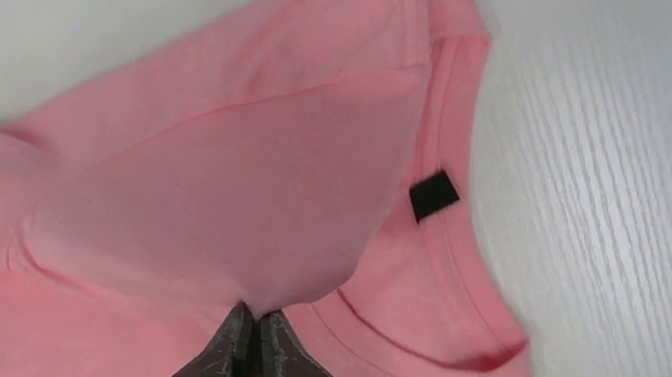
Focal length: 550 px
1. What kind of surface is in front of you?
It is a pale, whitish-grey surface with fine lines visible on the right side.
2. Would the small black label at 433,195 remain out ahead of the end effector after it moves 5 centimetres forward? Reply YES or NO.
YES
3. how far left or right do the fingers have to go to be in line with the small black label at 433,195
7.9 centimetres to the right or so.
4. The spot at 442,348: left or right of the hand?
Right, I think.
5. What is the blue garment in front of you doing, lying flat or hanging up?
It's pink, not blue, and lying on a surface.
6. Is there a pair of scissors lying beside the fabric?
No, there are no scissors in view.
